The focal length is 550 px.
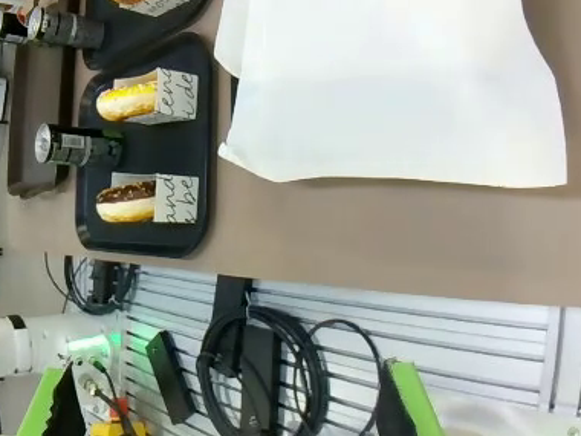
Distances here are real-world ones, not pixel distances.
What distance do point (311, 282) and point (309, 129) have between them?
136 millimetres

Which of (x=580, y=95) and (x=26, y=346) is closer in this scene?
(x=580, y=95)

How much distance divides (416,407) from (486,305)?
434mm

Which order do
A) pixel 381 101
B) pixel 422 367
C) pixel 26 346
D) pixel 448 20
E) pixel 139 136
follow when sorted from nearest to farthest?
1. pixel 448 20
2. pixel 381 101
3. pixel 422 367
4. pixel 139 136
5. pixel 26 346

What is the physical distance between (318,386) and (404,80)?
414 mm

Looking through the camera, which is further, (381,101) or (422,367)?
(422,367)

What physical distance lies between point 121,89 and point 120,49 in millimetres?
201

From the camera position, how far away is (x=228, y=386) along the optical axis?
79.4cm

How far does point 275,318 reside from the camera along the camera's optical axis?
715 millimetres

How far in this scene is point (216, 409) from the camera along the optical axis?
80.2 centimetres

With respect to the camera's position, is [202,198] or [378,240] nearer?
[378,240]

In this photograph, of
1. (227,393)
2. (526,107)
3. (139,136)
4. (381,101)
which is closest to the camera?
(526,107)

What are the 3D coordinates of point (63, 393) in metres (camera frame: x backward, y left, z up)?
(-0.143, 0.064, -0.051)

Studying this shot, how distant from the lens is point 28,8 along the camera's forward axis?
108.8 cm

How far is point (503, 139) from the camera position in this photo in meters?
0.34

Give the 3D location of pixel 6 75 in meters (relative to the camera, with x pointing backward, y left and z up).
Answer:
(-3.912, 2.240, 1.154)

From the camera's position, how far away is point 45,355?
0.97 m

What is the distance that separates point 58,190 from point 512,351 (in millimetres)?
756

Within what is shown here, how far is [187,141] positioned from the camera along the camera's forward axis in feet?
2.07

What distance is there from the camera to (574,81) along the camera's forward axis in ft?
1.11

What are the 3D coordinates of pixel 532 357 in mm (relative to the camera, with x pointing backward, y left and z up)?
(-493, -239, -133)

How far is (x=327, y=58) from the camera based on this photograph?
455 mm

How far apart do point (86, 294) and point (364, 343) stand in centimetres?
64.6
